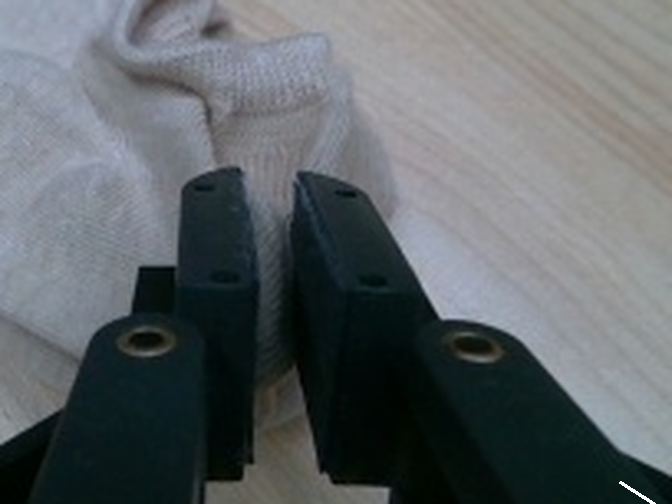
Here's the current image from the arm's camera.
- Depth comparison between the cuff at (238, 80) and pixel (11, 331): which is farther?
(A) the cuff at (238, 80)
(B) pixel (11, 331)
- (A)
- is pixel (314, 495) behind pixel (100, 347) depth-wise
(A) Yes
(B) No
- (A)
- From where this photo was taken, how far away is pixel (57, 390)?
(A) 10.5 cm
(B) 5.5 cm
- (A)
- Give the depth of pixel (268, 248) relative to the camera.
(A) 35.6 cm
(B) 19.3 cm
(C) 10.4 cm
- (C)
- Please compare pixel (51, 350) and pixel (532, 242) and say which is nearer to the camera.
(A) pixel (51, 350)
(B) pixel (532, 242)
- (A)
